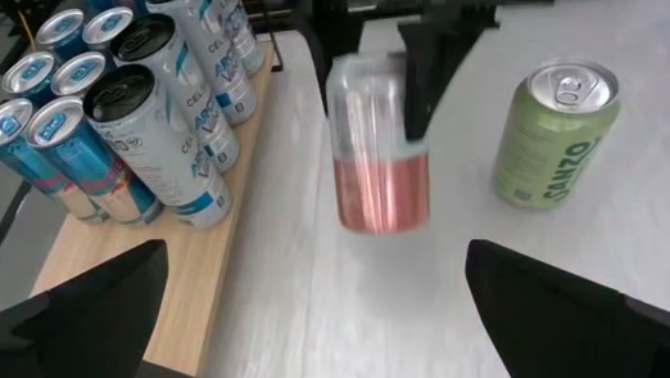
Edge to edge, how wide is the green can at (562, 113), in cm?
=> I'd say 6.3 centimetres.
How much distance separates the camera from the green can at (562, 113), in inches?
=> It's roughly 10.8 inches from the lens.
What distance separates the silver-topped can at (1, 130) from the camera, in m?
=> 0.332 metres from the camera.
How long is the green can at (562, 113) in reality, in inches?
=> I make the green can at (562, 113) about 4.9 inches.
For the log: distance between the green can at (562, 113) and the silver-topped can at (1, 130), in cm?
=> I get 41.6 centimetres.
